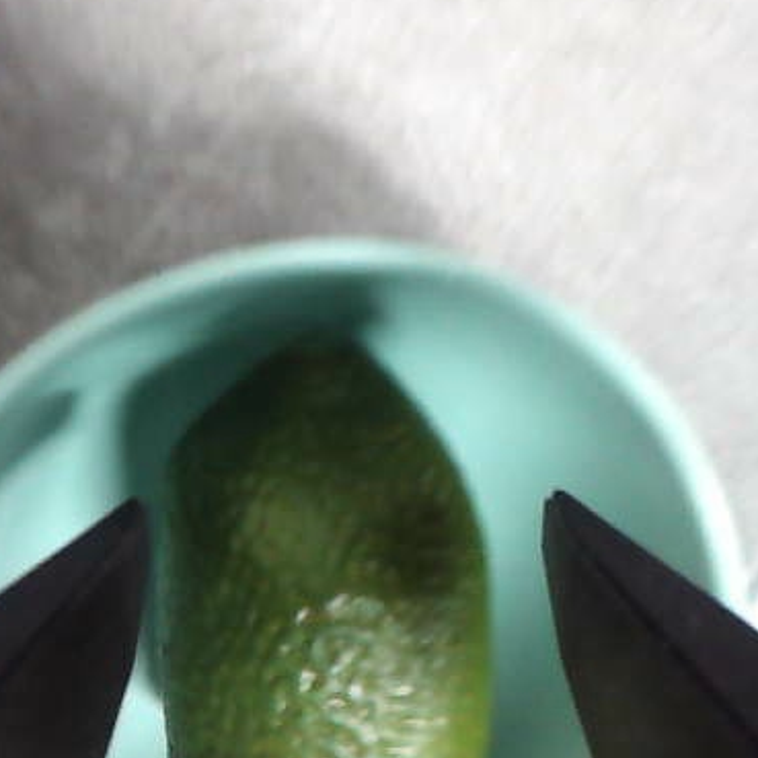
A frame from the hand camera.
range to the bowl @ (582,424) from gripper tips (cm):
5.8
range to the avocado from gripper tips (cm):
1.0
